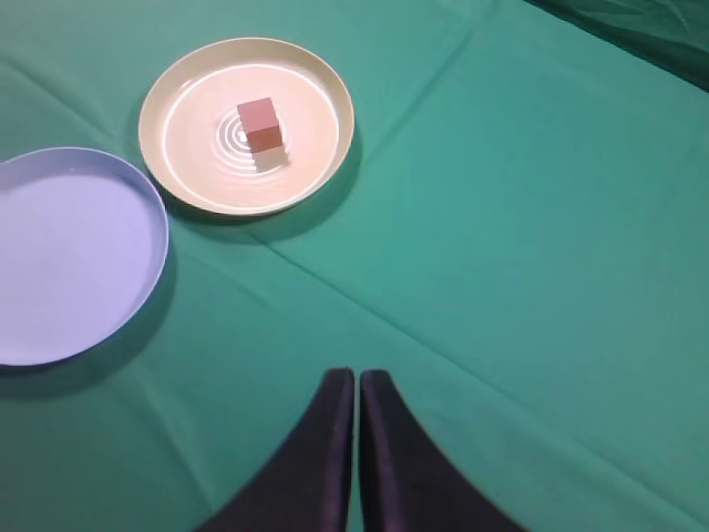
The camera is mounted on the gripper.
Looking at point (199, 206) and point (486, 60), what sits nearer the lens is point (199, 206).
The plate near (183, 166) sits 494 millimetres from the camera.
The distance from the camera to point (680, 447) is 395 millimetres.
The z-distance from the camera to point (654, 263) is 453 millimetres.
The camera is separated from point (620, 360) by 421 millimetres.
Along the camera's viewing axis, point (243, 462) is 396 millimetres out.
